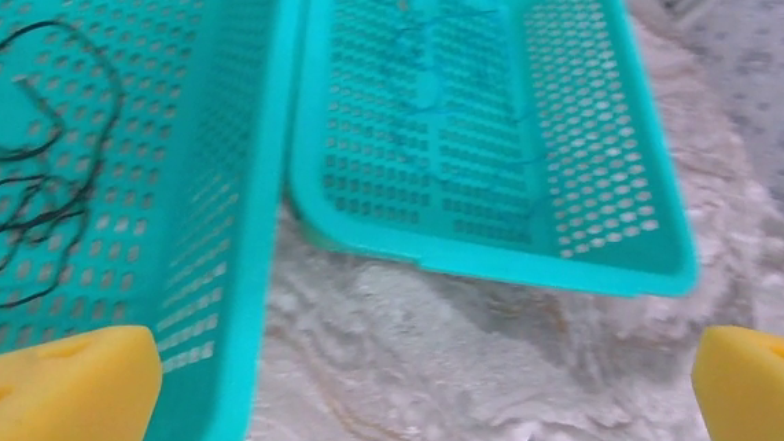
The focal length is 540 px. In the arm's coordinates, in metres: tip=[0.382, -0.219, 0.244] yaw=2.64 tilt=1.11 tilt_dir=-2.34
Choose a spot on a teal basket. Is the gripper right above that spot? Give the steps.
Teal basket: pixel (479, 136)
Spot straight below the gripper: (259, 433)
Gap right in the picture ≈ 0.162 m
Gap up in the picture ≈ 0.236 m
Picture right, in the arm's axes = (cos(yaw), sin(yaw)) = (cos(2.64), sin(2.64)) = (-0.877, 0.481)
Picture up, in the arm's axes = (-sin(yaw), cos(yaw)) = (-0.481, -0.877)
Move = gap right × picture right + gap up × picture up = 0.162 × (-0.877, 0.481) + 0.236 × (-0.481, -0.877) = (-0.256, -0.129) m
New position = tip + move = (0.382, -0.219) + (-0.256, -0.129) = (0.126, -0.348) m
Distance to move = √((-0.256)² + (-0.129)²) = 0.287 m
Lined up (within 0.02 m)? 0.287 ≥ 0.02, so no
